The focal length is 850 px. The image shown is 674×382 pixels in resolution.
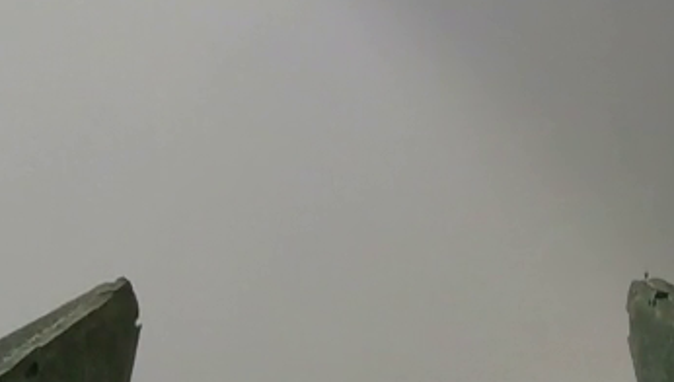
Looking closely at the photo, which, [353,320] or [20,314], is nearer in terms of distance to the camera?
[20,314]

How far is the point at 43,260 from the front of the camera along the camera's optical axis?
0.681m

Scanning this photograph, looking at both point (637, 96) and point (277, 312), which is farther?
point (637, 96)

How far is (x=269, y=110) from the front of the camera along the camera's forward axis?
2.378 ft

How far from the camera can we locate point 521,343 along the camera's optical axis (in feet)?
2.435

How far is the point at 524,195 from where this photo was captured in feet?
2.489

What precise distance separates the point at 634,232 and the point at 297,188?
31.6cm

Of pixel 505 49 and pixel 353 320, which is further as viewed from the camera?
pixel 505 49

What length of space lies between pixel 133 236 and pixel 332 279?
16.5cm

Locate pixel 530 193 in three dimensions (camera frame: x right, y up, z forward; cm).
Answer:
(17.6, -0.2, 75.9)

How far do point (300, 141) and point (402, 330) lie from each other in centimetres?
18.2

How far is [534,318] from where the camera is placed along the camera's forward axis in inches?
29.43

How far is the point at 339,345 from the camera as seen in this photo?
0.715 metres

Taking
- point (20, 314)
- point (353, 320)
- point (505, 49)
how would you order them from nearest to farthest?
1. point (20, 314)
2. point (353, 320)
3. point (505, 49)

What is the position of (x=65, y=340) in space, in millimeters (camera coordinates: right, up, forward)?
(-39, -21, 125)

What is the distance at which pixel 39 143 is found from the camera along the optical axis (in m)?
0.690

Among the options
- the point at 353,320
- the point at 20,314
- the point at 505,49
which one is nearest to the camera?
the point at 20,314

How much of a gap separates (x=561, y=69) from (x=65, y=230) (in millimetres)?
459

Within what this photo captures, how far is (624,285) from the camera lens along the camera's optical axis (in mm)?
765

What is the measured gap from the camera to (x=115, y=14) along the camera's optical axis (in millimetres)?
711

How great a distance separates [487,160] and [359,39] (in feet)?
0.517

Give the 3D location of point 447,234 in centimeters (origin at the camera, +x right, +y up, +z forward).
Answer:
(9.7, -3.8, 74.1)

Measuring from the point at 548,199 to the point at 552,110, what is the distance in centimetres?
8.4
